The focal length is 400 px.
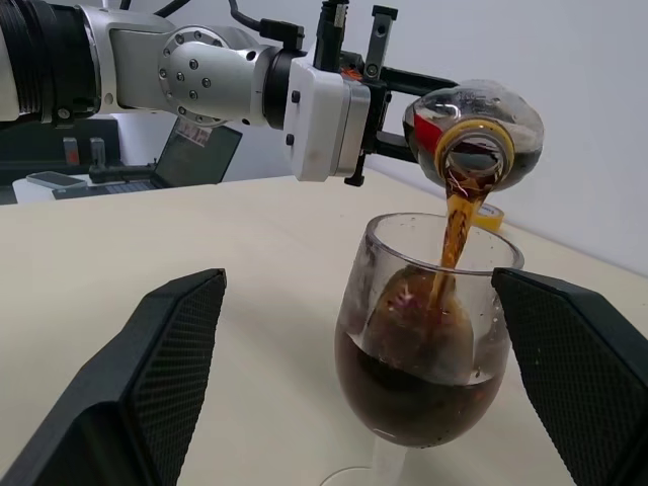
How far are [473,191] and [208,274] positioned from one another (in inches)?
4.22

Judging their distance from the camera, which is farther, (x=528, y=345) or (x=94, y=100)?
(x=94, y=100)

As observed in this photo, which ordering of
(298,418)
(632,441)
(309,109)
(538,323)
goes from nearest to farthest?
(632,441), (538,323), (309,109), (298,418)

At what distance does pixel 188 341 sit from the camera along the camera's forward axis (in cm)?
7.6

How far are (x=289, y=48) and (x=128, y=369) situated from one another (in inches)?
8.57

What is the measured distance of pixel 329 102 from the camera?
179mm

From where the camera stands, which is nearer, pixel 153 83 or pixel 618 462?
pixel 618 462

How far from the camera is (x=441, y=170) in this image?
0.157 m

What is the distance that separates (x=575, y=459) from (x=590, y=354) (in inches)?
0.79

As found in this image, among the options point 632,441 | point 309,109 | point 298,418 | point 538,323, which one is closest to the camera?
point 632,441

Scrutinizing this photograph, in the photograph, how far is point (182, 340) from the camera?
0.241 feet

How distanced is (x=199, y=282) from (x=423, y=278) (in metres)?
0.086

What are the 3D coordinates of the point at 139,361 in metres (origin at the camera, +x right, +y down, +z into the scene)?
(-0.027, 0.019, 0.061)

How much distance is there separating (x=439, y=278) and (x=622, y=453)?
84 mm

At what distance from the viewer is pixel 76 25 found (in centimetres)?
21.3

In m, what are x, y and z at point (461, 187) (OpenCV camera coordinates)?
(0.055, -0.021, 0.154)

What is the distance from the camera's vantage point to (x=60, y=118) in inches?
8.81

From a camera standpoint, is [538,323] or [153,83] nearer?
[538,323]

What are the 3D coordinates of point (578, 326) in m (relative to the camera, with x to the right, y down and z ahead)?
(0.046, 0.015, 0.070)

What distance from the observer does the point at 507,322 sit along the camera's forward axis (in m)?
0.098

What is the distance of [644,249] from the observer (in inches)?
22.71

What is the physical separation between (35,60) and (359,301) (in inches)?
8.06

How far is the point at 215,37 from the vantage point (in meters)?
0.227
